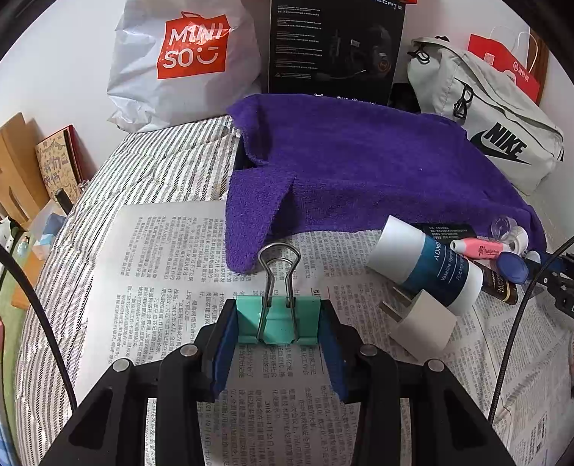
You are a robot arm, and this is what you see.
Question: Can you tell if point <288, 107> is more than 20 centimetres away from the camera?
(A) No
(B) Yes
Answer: B

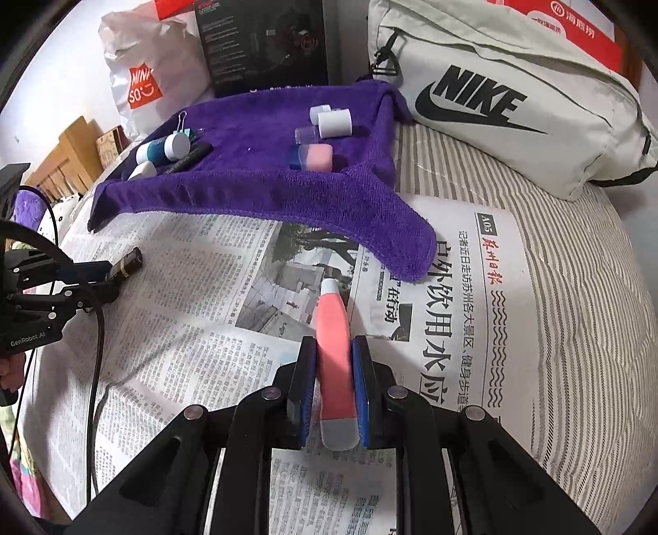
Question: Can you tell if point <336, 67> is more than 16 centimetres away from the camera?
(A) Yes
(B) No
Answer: A

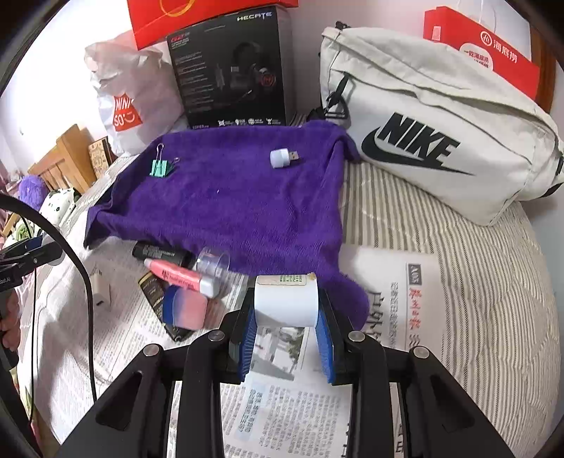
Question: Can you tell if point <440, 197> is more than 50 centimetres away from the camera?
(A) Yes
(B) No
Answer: B

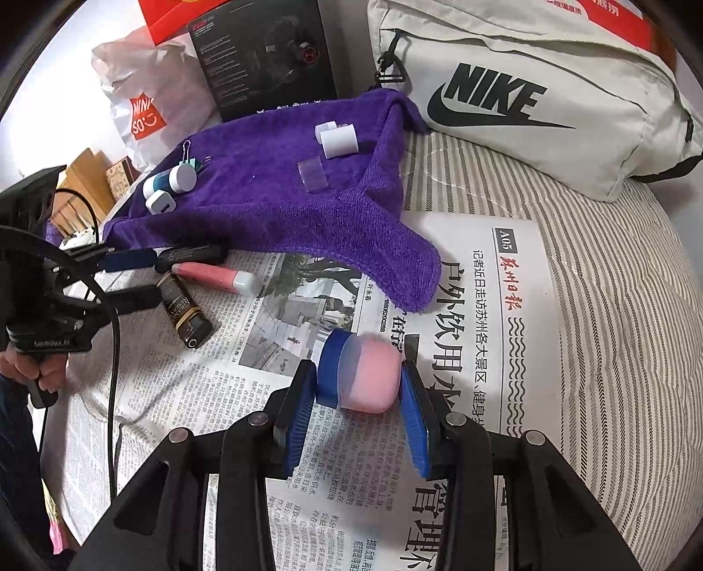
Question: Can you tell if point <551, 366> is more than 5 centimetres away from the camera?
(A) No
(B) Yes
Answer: B

